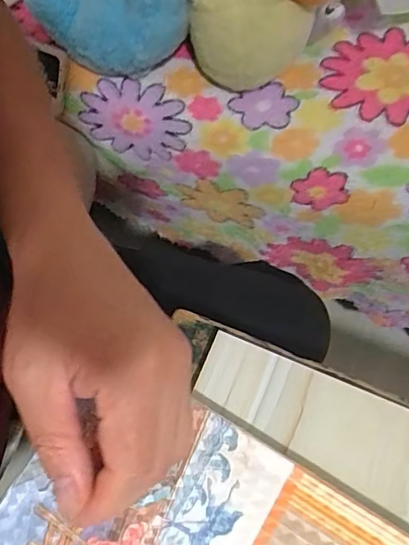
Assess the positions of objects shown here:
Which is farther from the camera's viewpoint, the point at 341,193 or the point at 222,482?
the point at 341,193

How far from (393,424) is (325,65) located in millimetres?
422

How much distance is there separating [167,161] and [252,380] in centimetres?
38.0

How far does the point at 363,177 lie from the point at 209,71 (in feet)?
0.638

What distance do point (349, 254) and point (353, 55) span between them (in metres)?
0.217

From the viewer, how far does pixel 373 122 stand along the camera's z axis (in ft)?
1.832

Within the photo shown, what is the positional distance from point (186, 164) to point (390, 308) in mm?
339

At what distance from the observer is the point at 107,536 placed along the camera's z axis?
9.30 inches

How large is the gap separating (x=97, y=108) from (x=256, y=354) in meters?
0.401

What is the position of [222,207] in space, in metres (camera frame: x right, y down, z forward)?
(0.021, -0.079, 0.651)

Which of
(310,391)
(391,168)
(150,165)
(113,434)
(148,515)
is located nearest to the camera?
(113,434)

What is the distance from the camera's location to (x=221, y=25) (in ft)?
1.651

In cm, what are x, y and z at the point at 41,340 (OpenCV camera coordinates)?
(-6.2, 2.6, 18.8)

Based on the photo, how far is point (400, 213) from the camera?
562mm

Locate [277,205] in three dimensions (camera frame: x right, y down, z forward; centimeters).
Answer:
(8.1, -7.6, 60.7)

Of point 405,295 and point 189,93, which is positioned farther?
point 405,295

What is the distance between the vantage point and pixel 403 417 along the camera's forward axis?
0.291m

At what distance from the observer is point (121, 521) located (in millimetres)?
239

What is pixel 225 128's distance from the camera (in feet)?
1.854

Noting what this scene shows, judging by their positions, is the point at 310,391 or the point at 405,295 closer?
the point at 310,391

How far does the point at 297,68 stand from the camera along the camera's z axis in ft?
1.876

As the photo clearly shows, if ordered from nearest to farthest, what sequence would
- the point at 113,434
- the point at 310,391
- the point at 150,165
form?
1. the point at 113,434
2. the point at 310,391
3. the point at 150,165

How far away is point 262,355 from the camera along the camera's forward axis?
30.0 cm
